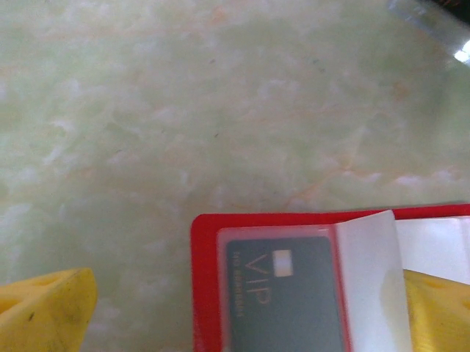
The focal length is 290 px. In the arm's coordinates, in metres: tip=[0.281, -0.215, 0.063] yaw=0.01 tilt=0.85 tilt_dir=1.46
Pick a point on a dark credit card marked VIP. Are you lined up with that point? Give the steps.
Dark credit card marked VIP: pixel (290, 293)
Going straight down, the gripper lands at: (229, 267)
Error right in the picture ≈ 0.027 m
Error up in the picture ≈ -0.010 m
Picture right, in the arm's axes = (cos(yaw), sin(yaw)) = (cos(0.01), sin(0.01)) = (1.000, 0.010)
Picture up, in the arm's axes = (-sin(yaw), cos(yaw)) = (-0.010, 1.000)
Move = error right × picture right + error up × picture up = 0.027 × (1.000, 0.010) + (-0.010) × (-0.010, 1.000) = (0.027, -0.010) m
Target = tip + move = (0.281, -0.215) + (0.027, -0.010) = (0.308, -0.225) m
Distance to move = √(0.027² + (-0.010)²) = 0.029 m
Lined up (within 0.02 m)? 0.029 ≥ 0.02, so no
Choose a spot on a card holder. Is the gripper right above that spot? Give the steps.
Card holder: pixel (205, 279)
Going straight down, the gripper lands at: (229, 267)
Error right in the picture ≈ -0.009 m
Error up in the picture ≈ -0.005 m
Picture right, in the arm's axes = (cos(yaw), sin(yaw)) = (cos(0.01), sin(0.01)) = (1.000, 0.010)
Picture up, in the arm's axes = (-sin(yaw), cos(yaw)) = (-0.010, 1.000)
Move = error right × picture right + error up × picture up = -0.009 × (1.000, 0.010) + (-0.005) × (-0.010, 1.000) = (-0.009, -0.005) m
Target = tip + move = (0.281, -0.215) + (-0.009, -0.005) = (0.272, -0.220) m
Distance to move = √((-0.009)² + (-0.005)²) = 0.010 m
Lined up (within 0.02 m)? 0.010 < 0.02, so yes
